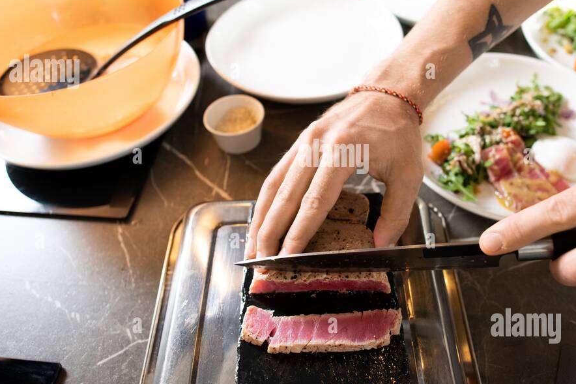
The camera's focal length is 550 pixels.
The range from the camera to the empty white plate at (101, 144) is 21 in.
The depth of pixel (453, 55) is 19 in.
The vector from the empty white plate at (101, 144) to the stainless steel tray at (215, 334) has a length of 9 in.
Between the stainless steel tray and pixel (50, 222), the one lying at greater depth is pixel (50, 222).
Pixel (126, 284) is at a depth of 19 in.
